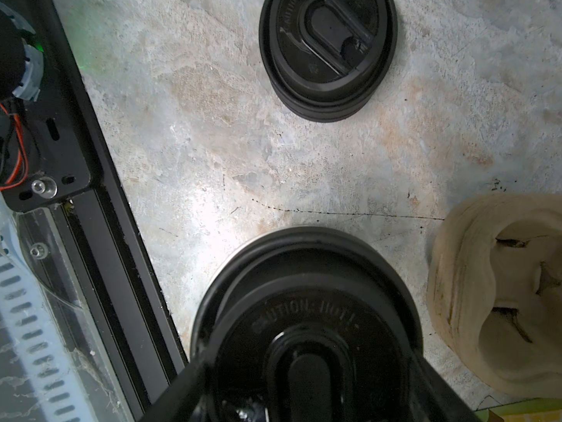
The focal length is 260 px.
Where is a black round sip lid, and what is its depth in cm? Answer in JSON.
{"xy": [328, 27], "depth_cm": 15.7}
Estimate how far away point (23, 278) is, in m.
0.210
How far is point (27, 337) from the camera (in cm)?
21.4
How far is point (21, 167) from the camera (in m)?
0.189
